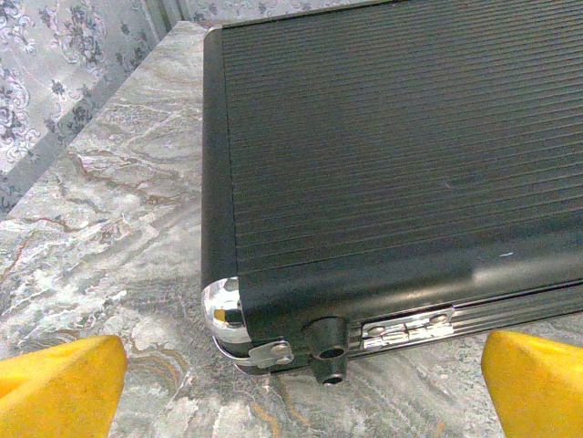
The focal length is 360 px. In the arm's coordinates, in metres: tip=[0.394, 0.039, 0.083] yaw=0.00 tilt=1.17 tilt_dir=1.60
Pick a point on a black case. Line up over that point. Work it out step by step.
Black case: at (391, 137)
Spot straight below the gripper: (312, 415)
Offset right in the picture ≈ 0.037 m
Offset up in the picture ≈ 0.083 m
Picture right, in the arm's axes = (cos(yaw), sin(yaw)) = (cos(0.00), sin(0.00)) = (1.000, 0.000)
Picture up, in the arm's axes = (-sin(yaw), cos(yaw)) = (0.000, 1.000)
Move = offset right × picture right + offset up × picture up = 0.037 × (1.000, 0.000) + 0.083 × (0.000, 1.000) = (0.037, 0.083) m
New position = tip + move = (0.394, 0.039) + (0.037, 0.083) = (0.431, 0.122) m
Length of the move = √(0.037² + 0.083²) = 0.091 m
Already lined up (within 0.02 m)? 0.091 ≥ 0.02, so no
